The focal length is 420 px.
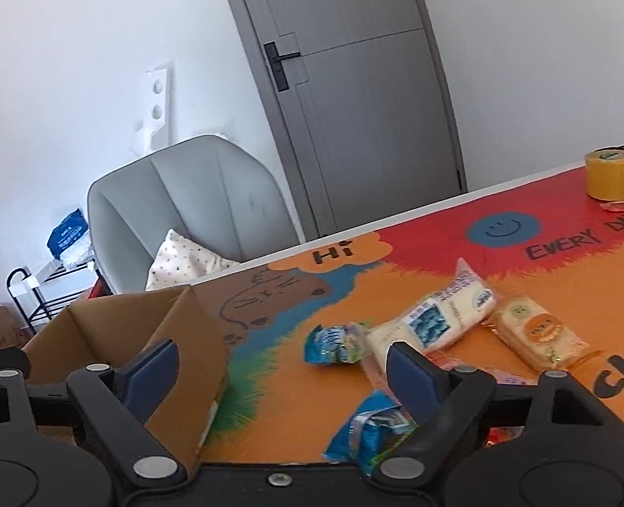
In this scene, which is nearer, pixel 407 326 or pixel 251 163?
pixel 407 326

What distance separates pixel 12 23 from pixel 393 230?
7.084 ft

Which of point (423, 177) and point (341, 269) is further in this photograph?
point (423, 177)

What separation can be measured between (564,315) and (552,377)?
269mm

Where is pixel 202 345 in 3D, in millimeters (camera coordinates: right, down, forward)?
(-81, 69, 302)

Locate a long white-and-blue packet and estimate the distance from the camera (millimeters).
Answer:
(436, 318), 308 millimeters

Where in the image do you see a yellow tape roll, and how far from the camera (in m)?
(611, 172), 0.419 m

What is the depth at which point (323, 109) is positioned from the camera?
1.825 m

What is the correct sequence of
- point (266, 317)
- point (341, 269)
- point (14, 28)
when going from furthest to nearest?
point (14, 28)
point (341, 269)
point (266, 317)

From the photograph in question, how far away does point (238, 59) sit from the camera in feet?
5.590

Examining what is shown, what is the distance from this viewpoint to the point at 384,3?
1.649 m

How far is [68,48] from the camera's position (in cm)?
158.1

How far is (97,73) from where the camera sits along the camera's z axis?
5.414 ft

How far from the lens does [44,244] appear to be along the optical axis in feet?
6.427

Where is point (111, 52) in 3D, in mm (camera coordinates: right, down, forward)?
(-911, -934, 1621)

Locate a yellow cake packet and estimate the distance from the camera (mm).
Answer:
[537,333], 266 mm

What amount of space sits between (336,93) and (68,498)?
6.297 ft

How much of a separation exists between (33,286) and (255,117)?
4.447 feet

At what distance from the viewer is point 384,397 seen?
0.264 m

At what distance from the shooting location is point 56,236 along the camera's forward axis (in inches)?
69.84

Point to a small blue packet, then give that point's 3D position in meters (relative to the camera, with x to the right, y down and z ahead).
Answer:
[330,344], at (0.015, 0.073, 0.334)

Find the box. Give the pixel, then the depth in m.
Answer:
(188, 341), 0.287 m
